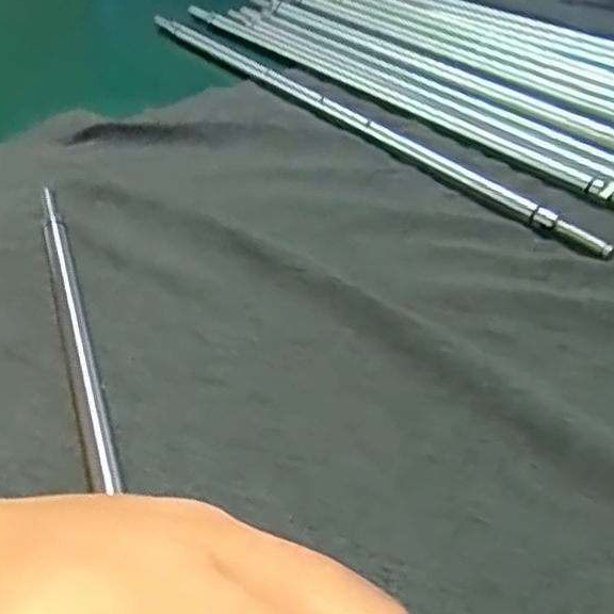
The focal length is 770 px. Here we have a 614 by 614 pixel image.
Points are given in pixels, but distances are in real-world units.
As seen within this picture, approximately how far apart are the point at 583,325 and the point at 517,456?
0.051m

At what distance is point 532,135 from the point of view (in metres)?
0.281

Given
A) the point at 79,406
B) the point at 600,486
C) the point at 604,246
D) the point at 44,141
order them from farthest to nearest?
1. the point at 44,141
2. the point at 604,246
3. the point at 79,406
4. the point at 600,486

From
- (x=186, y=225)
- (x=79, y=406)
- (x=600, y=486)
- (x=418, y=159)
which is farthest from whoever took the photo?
(x=418, y=159)

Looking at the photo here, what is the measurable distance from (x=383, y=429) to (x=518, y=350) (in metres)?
0.046

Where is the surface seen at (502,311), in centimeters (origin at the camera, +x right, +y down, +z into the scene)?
(5.5, 0.1, 21.8)

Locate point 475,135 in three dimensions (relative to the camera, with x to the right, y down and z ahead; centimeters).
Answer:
(6.3, -6.4, 28.8)

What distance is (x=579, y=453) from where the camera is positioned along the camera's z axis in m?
0.177

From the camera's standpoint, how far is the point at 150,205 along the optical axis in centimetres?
26.6

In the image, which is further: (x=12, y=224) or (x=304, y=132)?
(x=304, y=132)

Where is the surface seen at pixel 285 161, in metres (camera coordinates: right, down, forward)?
(-0.008, -0.055, 0.288)

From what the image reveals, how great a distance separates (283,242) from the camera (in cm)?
24.4

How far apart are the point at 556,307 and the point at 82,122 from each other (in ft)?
0.658

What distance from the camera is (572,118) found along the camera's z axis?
276 mm

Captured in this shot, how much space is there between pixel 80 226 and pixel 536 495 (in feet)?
0.565

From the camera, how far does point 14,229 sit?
0.868 ft

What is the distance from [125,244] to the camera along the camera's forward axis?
9.94 inches

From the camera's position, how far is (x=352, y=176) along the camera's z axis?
0.280 metres

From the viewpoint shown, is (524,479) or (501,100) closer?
(524,479)

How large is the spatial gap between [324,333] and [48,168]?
0.147 m

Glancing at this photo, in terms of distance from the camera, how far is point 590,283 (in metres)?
0.225

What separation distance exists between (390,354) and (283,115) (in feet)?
0.484
